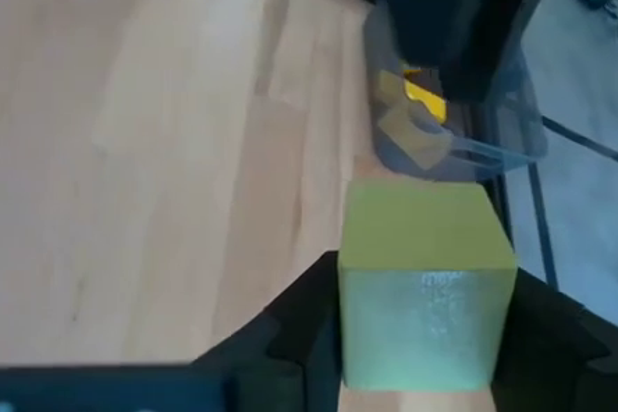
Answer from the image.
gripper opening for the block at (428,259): 0.03m
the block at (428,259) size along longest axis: 0.04m
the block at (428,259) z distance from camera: 0.08m
